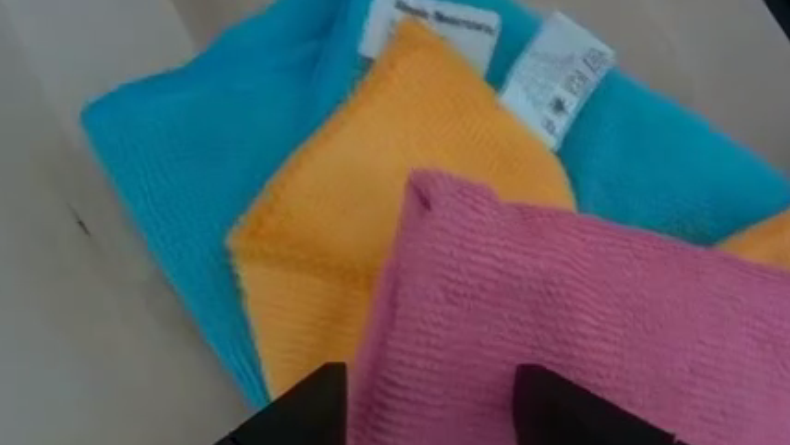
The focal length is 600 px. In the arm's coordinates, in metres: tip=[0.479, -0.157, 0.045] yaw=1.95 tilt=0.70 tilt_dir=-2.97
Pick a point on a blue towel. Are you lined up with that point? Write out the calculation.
Blue towel: pixel (192, 141)
Where the gripper would land if it went straight down: (444, 398)
Gap right in the image ≈ -0.054 m
Gap up in the image ≈ 0.065 m
Image right, in the arm's axes = (cos(yaw), sin(yaw)) = (cos(1.95), sin(1.95)) = (-0.370, 0.929)
Image up, in the arm's axes = (-sin(yaw), cos(yaw)) = (-0.929, -0.370)
Move = gap right × image right + gap up × image up = -0.054 × (-0.370, 0.929) + 0.065 × (-0.929, -0.370) = (-0.040, -0.074) m
Target = tip + move = (0.479, -0.157) + (-0.040, -0.074) = (0.439, -0.231) m
Length of the move = √((-0.040)² + (-0.074)²) = 0.084 m
Lined up (within 0.02 m)? 0.084 ≥ 0.02, so no
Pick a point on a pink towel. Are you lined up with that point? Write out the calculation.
Pink towel: pixel (661, 381)
Where the gripper would land if it went straight down: (444, 398)
Gap right in the image ≈ 0.042 m
Gap up in the image ≈ 0.004 m
Image right, in the arm's axes = (cos(yaw), sin(yaw)) = (cos(1.95), sin(1.95)) = (-0.370, 0.929)
Image up, in the arm's axes = (-sin(yaw), cos(yaw)) = (-0.929, -0.370)
Move = gap right × image right + gap up × image up = 0.042 × (-0.370, 0.929) + 0.004 × (-0.929, -0.370) = (-0.019, 0.038) m
Target = tip + move = (0.479, -0.157) + (-0.019, 0.038) = (0.460, -0.119) m
Length of the move = √((-0.019)² + 0.038²) = 0.042 m
Lined up (within 0.02 m)? 0.042 ≥ 0.02, so no
